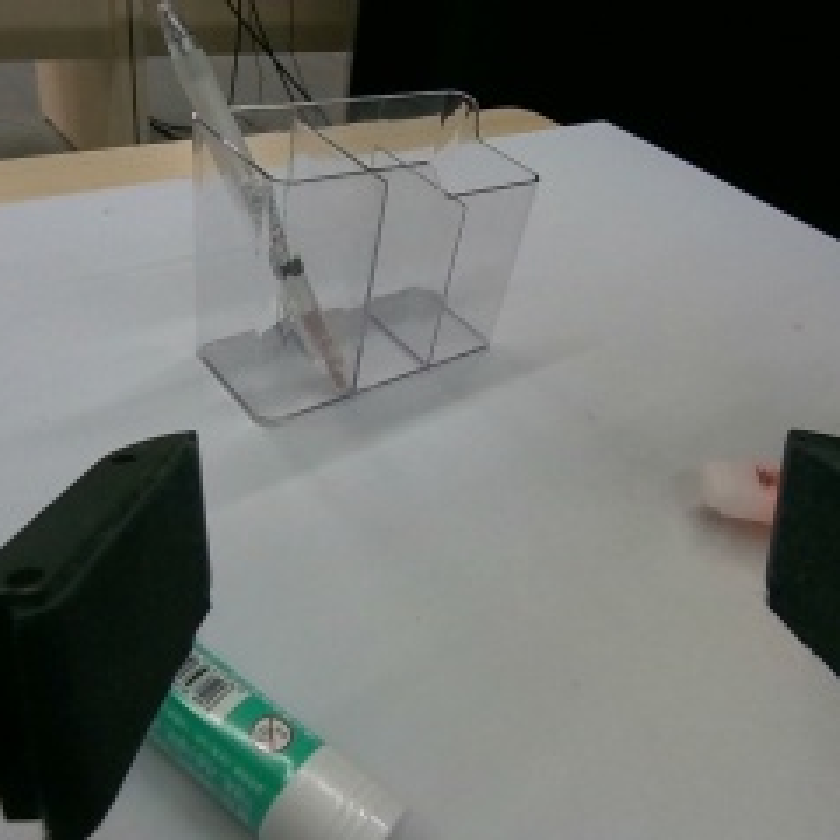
Q: Which of the glue stick seen at x=274, y=754 or the pen seen at x=250, y=194 leaves more empty space between itself and the bottom of the image?
A: the pen
Q: If each half of the frame held a separate inventory, which half's inventory, left or right, would contain the pen seen at x=250, y=194?
A: left
Q: Does hugging the left side of the frame give more or less clearance from the pen seen at x=250, y=194 than hugging the right side?
A: less
Q: With y growing downward, would a filter keeping objects whose y is greater than the y of the glue stick seen at x=274, y=754 keep the pen seen at x=250, y=194?
A: no
